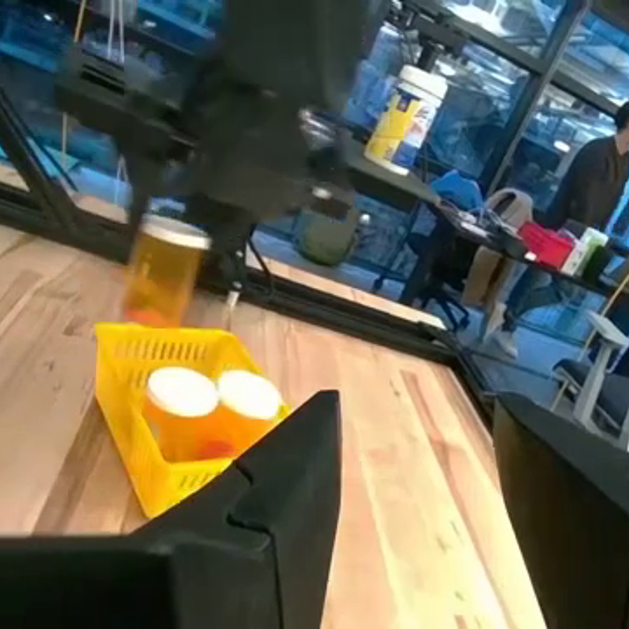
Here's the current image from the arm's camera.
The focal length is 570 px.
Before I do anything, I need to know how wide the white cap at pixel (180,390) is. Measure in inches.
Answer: Roughly 1.7 in
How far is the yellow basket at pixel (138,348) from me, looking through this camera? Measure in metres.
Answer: Roughly 0.427 m
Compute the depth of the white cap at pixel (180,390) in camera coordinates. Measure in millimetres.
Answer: Roughly 357 mm
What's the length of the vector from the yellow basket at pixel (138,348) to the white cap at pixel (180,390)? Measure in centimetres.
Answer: Roughly 9.3 cm
